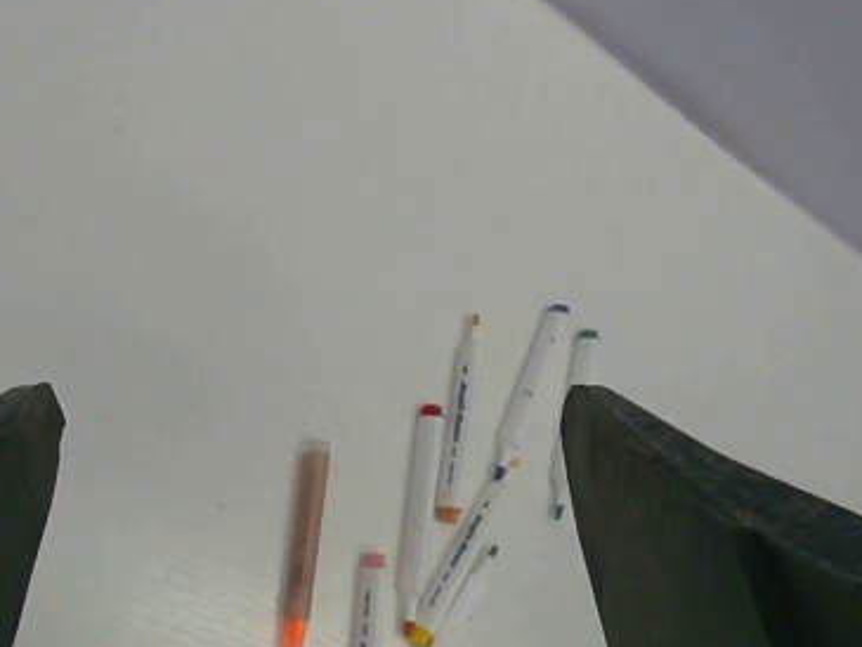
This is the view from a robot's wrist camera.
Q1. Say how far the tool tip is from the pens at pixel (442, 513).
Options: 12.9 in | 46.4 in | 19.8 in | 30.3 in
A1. 12.9 in

